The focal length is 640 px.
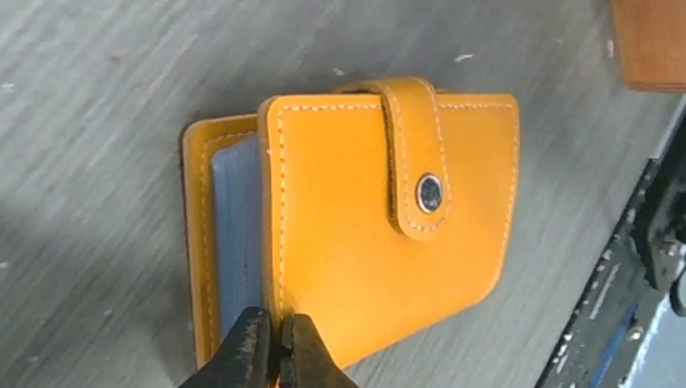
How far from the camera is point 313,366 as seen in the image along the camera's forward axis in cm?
10.1

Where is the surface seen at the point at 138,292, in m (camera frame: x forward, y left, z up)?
(0.137, 0.045, -0.022)

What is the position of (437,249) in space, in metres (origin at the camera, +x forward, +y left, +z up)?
(0.180, -0.026, -0.016)

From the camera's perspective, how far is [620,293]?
38.6 centimetres

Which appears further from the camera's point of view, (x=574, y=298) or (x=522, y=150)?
(x=574, y=298)

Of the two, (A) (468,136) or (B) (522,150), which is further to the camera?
(B) (522,150)

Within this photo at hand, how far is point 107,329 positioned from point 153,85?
0.053m

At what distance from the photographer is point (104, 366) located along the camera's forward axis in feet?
0.437

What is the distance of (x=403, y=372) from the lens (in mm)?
225

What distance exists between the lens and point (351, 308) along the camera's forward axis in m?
0.156

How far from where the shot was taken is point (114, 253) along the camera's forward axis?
13.1cm

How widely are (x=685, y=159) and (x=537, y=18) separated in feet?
0.654

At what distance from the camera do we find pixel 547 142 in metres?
0.279

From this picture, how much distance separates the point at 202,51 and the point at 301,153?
0.032 metres

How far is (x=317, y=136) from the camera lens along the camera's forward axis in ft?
0.454

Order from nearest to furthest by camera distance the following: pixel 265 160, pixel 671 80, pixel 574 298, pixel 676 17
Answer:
pixel 265 160 → pixel 676 17 → pixel 671 80 → pixel 574 298

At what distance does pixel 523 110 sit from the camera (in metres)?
0.259

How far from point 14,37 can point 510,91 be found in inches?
7.20

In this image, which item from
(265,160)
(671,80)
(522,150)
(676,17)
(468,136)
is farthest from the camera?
(671,80)

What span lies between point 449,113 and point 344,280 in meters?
0.055

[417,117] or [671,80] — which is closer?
[417,117]

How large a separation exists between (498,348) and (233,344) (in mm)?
193

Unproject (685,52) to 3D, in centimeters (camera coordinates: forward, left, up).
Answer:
(29.9, -14.8, 6.1)
